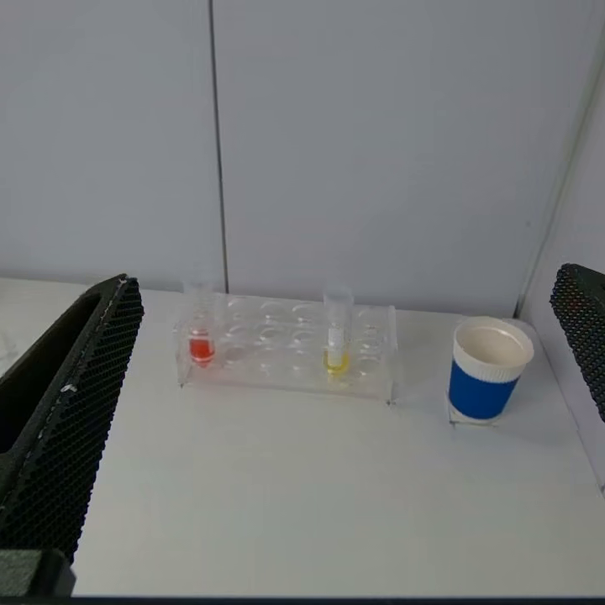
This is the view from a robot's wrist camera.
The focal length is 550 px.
The real-world width of the cup is close to 6.4 cm.
From one end to the other, the cup is roughly 10.8 cm.
The cup lies at roughly 55.1 cm from the camera.
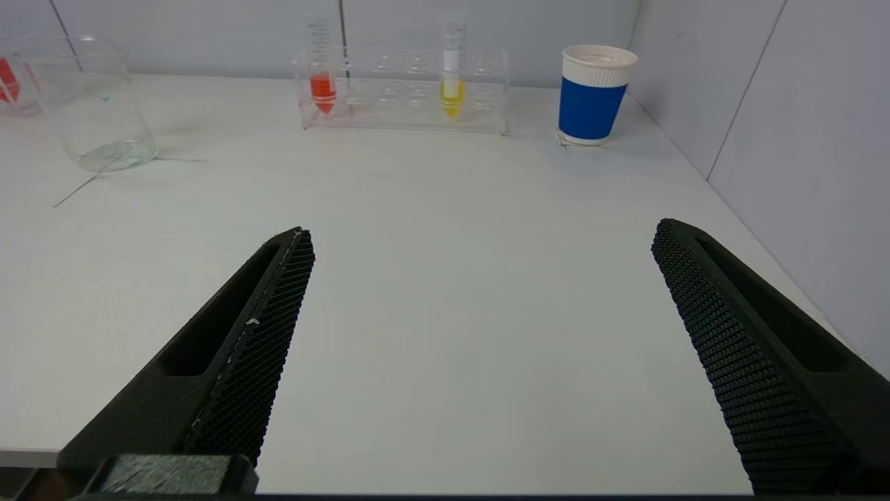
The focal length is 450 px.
The cup at pixel (598, 65) lies at roughly 44.5 cm from the camera.
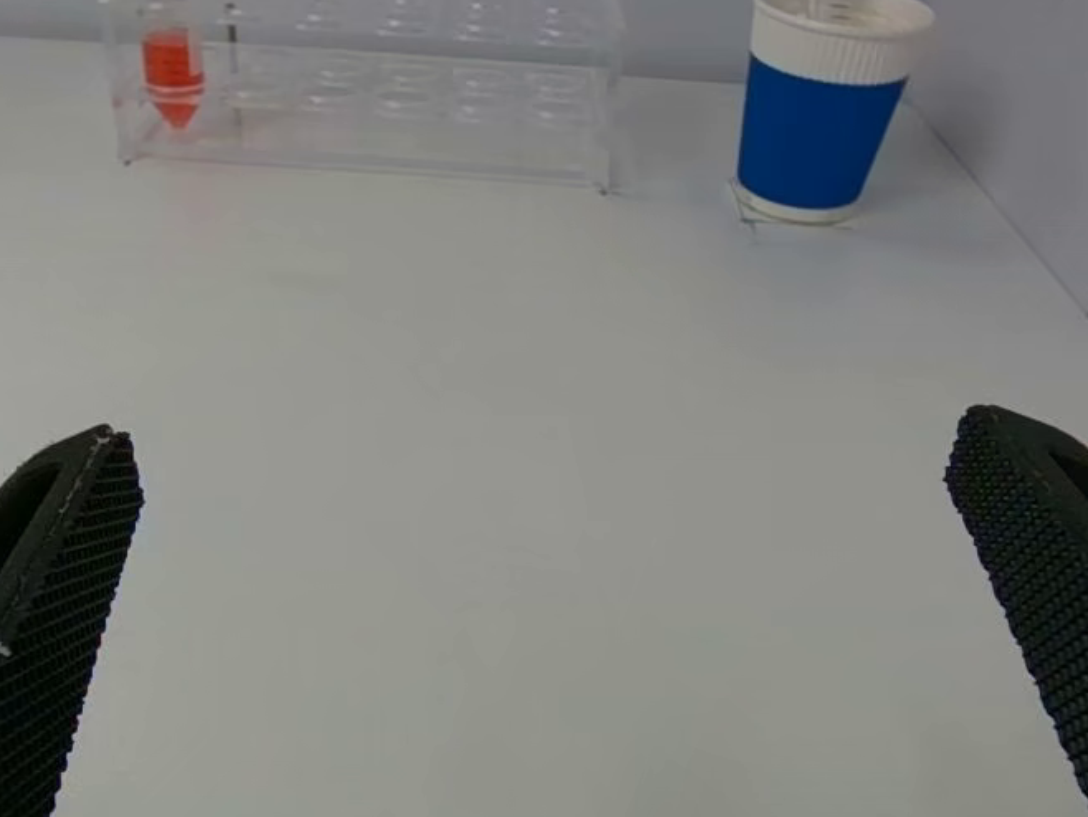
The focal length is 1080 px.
The blue-and-white paper cup lies at roughly 44.8 cm from the camera.
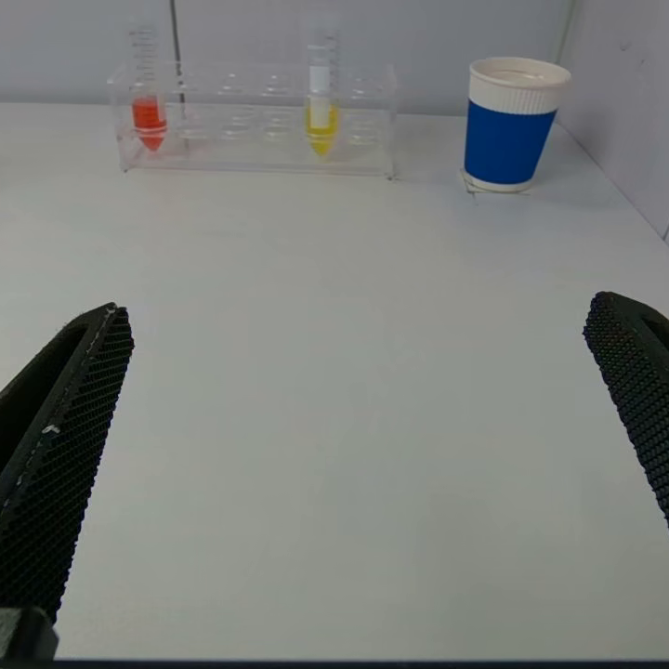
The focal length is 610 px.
The cup at pixel (507, 150) lies at roughly 47.9 cm from the camera.
